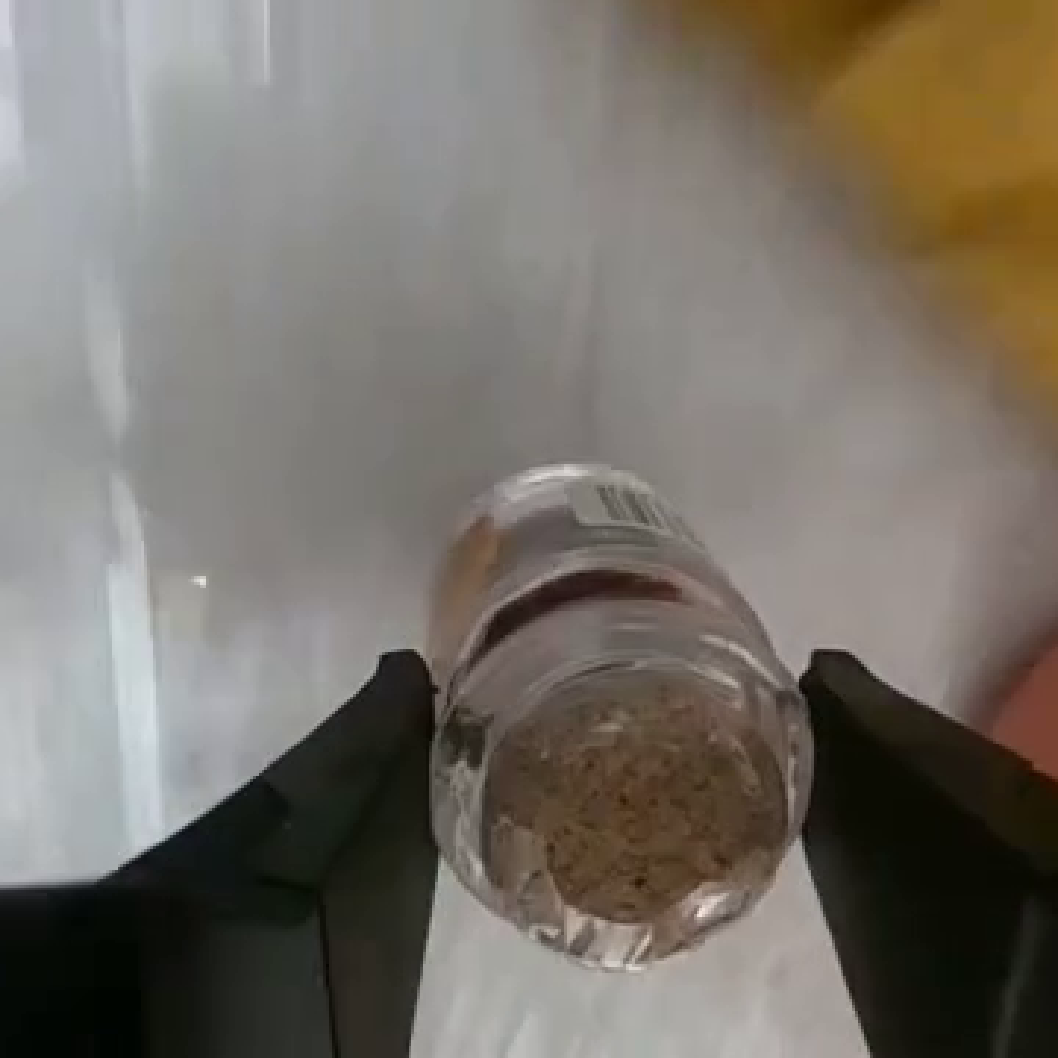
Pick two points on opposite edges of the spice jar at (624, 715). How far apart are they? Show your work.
True size ≈ 3.5 cm
Edge pixels: (440, 719), (804, 713)
Size in pixels = √((804 - 440)² + (719 - 713)²) = 364 px
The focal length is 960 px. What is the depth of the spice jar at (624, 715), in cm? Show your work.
Distance from the camera = focal length × true size / size in pixels = 960 × 3.5 / 364 = 9.2 cm
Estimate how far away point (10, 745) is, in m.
0.147
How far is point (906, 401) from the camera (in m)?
0.173
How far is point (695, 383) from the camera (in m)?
0.161
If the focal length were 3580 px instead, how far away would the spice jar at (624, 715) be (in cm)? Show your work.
Distance from the camera = focal length × true size / size in pixels = 3580 × 3.5 / 364 = 34.4 cm
